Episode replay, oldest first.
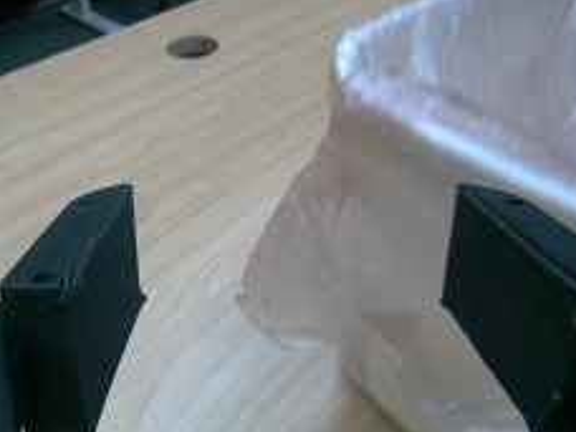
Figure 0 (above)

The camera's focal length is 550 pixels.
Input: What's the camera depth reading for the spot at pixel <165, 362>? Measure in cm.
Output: It's roughly 26 centimetres from the lens.
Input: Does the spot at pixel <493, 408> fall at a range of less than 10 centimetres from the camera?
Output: No
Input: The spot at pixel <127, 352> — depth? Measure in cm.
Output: 27 centimetres, roughly.
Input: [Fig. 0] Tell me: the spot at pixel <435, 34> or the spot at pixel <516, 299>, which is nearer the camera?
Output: It looks like the spot at pixel <516, 299> is nearer.
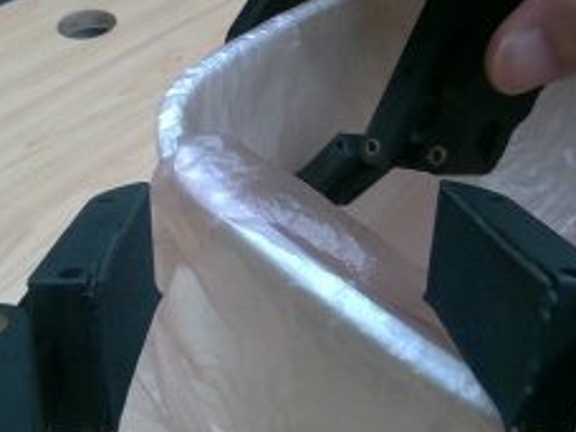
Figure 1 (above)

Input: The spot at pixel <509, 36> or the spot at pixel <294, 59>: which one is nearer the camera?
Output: That's the spot at pixel <509, 36>.
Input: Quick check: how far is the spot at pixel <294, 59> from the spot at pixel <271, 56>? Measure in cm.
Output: Around 1 centimetre, point to point.
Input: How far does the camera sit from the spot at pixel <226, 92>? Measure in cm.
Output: I'd estimate 14 centimetres.
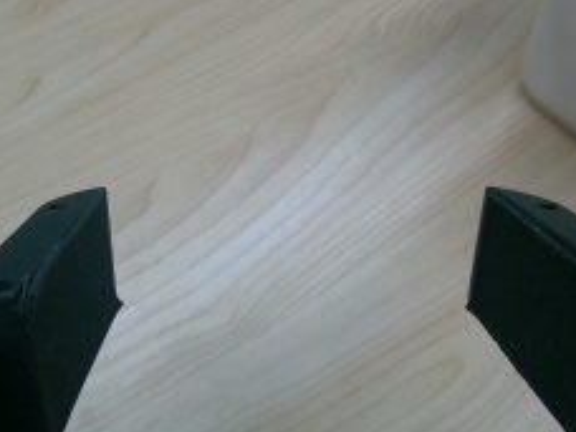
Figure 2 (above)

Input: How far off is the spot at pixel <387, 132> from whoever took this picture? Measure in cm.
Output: Maybe 25 centimetres.
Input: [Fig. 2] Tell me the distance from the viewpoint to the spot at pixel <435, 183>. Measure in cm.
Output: I'd say 24 centimetres.
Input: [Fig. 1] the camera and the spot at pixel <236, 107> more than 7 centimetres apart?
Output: Yes
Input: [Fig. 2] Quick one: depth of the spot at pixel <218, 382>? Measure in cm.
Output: Around 19 centimetres.
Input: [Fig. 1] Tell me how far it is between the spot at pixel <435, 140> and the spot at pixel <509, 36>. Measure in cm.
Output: I get 4 centimetres.
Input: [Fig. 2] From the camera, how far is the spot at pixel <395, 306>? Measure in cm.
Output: Approximately 20 centimetres.
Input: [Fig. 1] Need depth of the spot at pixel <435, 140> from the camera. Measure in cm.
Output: Looks like 15 centimetres.
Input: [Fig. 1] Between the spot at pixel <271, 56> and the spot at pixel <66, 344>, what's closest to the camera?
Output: Pretty sure it's the spot at pixel <66, 344>.
